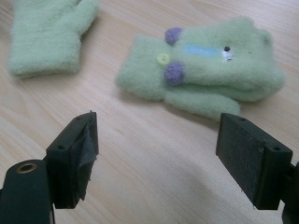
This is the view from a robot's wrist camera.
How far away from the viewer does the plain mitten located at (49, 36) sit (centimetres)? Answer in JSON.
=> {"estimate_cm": 17}
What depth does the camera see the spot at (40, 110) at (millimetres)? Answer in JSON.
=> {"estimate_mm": 155}
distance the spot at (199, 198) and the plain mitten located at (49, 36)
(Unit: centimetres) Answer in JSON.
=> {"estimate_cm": 17}
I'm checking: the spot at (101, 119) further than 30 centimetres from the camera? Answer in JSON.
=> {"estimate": false}
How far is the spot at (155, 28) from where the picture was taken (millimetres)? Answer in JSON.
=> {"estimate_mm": 196}
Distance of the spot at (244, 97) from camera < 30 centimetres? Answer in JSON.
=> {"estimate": true}
